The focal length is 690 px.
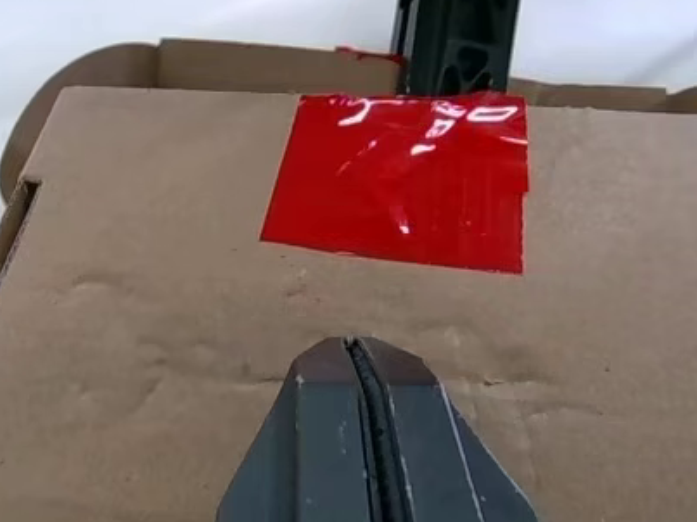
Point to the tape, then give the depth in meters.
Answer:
[400, 177], 0.121 meters

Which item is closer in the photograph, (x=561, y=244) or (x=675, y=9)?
(x=561, y=244)

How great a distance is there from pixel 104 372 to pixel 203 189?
3.8 centimetres

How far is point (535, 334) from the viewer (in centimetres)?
10.4

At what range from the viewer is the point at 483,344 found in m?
0.104

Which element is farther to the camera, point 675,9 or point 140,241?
point 675,9

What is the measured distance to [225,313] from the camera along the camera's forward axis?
0.106 meters

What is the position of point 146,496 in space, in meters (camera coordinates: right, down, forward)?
(-0.027, 0.032, 0.089)

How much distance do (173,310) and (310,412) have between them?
0.045 metres

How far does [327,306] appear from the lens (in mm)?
107

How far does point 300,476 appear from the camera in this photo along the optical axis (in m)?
0.061

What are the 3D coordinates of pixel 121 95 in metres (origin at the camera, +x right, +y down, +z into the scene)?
(-0.045, -0.033, 0.136)

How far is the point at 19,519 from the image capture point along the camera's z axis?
98 mm

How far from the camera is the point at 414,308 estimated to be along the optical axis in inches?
4.22

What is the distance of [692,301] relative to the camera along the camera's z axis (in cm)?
10.8

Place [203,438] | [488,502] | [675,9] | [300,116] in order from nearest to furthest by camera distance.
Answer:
[488,502]
[203,438]
[300,116]
[675,9]

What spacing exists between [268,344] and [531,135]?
0.204 ft
